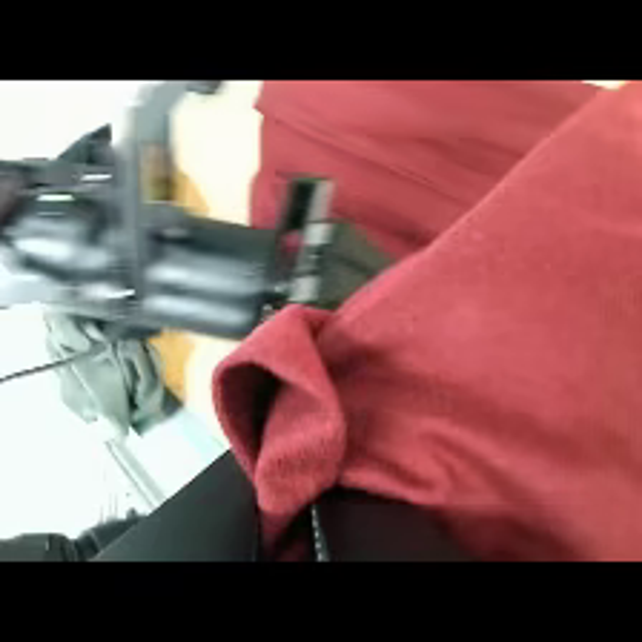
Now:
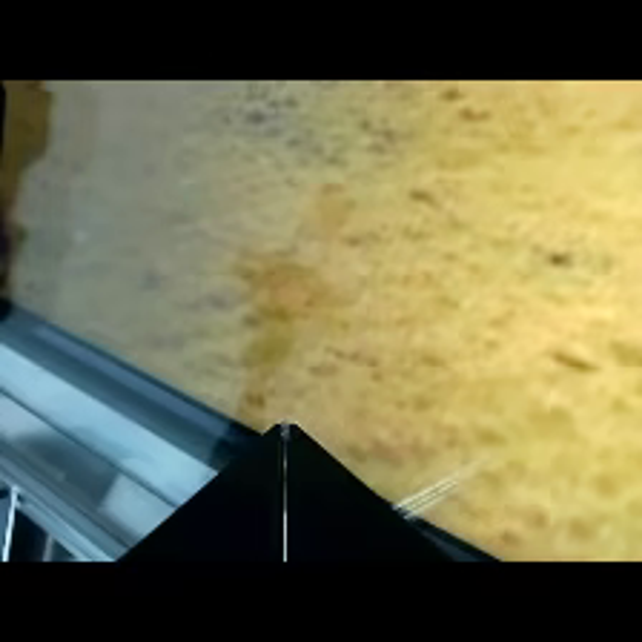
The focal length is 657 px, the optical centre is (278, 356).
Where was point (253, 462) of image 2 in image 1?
on the gripper
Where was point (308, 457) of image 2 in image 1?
on the gripper
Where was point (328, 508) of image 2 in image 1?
on the gripper
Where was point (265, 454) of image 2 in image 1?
on the gripper
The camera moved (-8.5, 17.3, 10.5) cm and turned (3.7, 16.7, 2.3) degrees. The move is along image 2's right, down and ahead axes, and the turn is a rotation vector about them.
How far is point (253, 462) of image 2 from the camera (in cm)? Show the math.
In image 1: it moves with the camera, so can't triangulate
Depth by eye ~ 16.6 cm
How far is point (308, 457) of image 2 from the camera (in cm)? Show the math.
In image 1: it moves with the camera, so can't triangulate
Depth by eye ~ 17.0 cm
